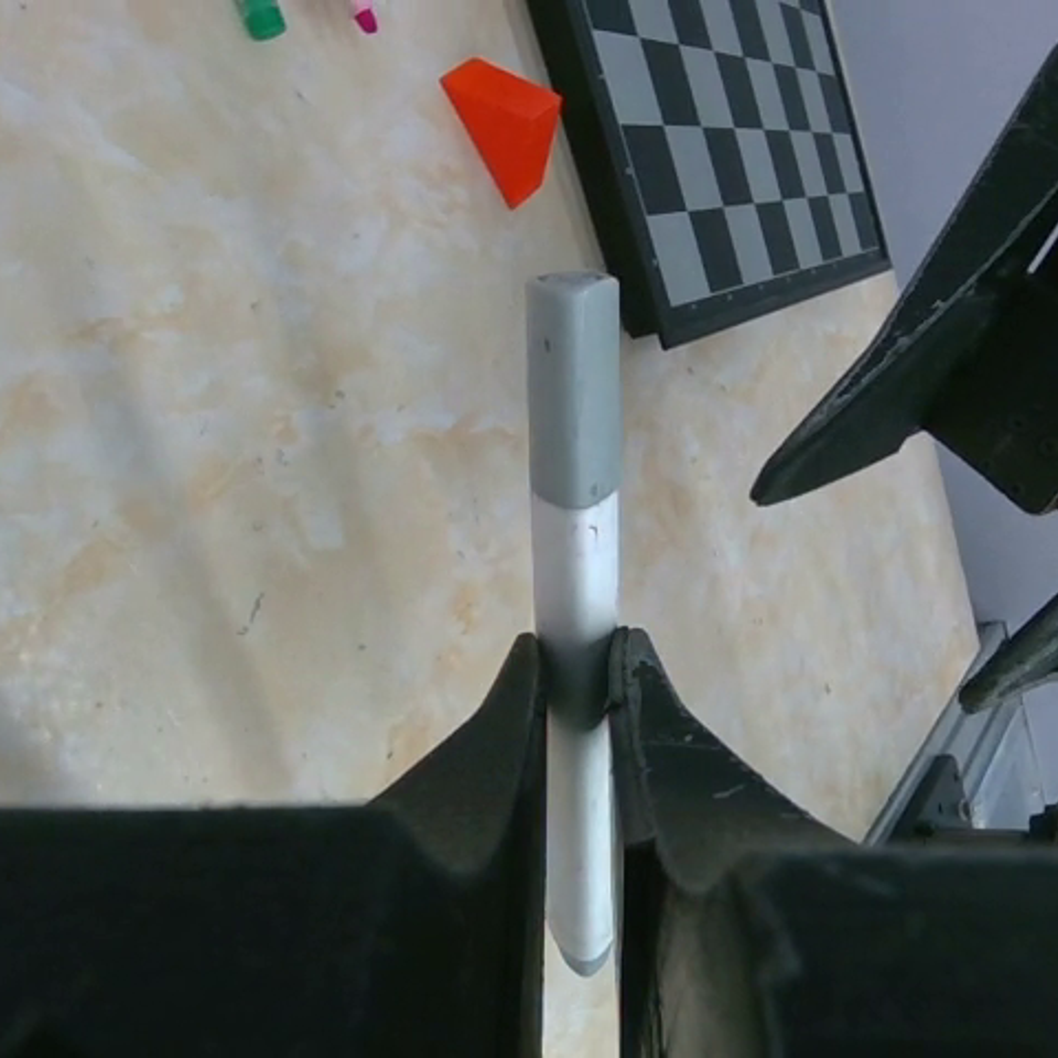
1. width of the orange-red block (inches)?
1.3
